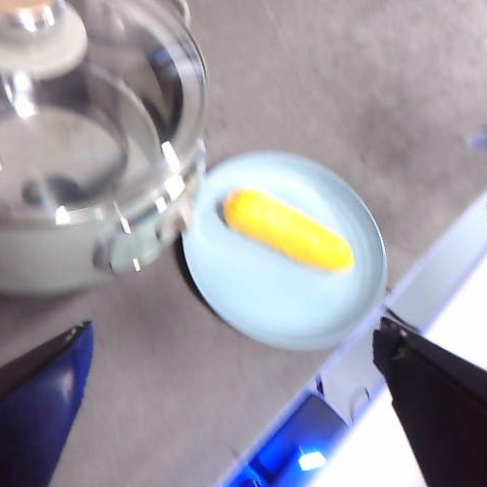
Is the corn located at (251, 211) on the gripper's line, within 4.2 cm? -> no
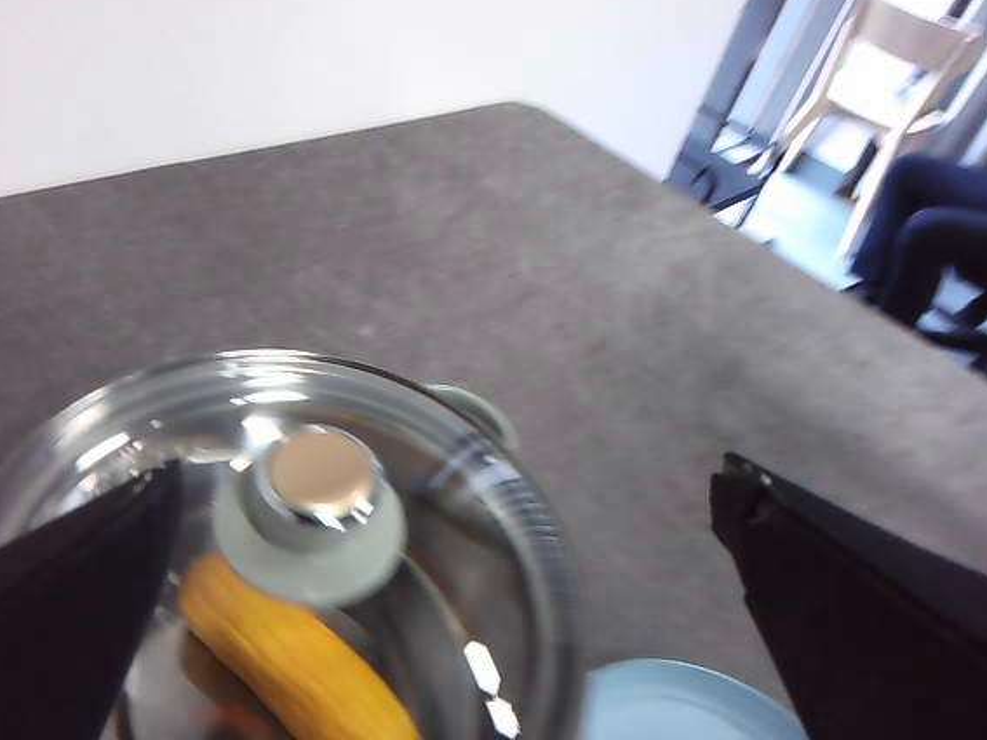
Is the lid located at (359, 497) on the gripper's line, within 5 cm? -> no
